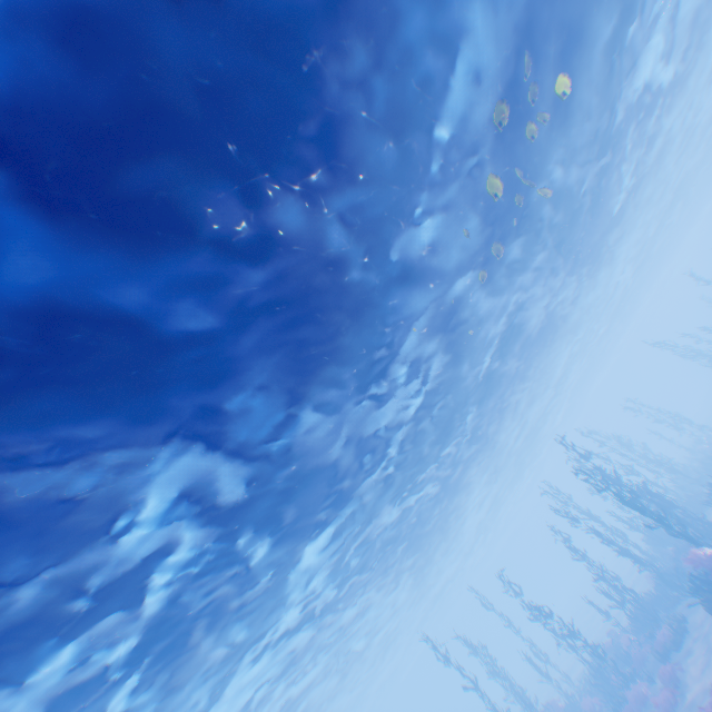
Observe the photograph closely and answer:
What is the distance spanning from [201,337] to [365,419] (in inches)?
297

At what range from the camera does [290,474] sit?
11.6 meters

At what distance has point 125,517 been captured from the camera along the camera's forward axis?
795cm

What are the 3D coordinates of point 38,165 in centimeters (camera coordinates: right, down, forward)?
(-405, -243, 454)

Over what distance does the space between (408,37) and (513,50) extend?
167 inches

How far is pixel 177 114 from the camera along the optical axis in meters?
5.27

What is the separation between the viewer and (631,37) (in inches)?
540

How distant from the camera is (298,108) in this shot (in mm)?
6426

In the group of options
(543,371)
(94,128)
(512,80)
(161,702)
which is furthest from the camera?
(543,371)

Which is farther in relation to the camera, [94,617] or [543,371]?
[543,371]

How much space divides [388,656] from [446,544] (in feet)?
70.6

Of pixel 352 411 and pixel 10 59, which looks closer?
pixel 10 59

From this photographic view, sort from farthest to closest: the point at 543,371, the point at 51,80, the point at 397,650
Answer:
the point at 397,650 > the point at 543,371 > the point at 51,80

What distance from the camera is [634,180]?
22.8 metres

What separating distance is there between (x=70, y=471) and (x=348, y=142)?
8416 mm

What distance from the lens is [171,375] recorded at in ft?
23.4

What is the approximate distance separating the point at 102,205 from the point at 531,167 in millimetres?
13668

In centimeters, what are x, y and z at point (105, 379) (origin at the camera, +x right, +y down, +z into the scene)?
(-444, 42, 630)

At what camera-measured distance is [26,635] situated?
24.9 feet

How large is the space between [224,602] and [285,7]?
16.0 meters

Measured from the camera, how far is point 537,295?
2019 cm

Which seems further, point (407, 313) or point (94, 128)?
point (407, 313)

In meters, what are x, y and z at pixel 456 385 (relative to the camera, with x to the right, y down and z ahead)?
(5.10, 1.49, 18.03)
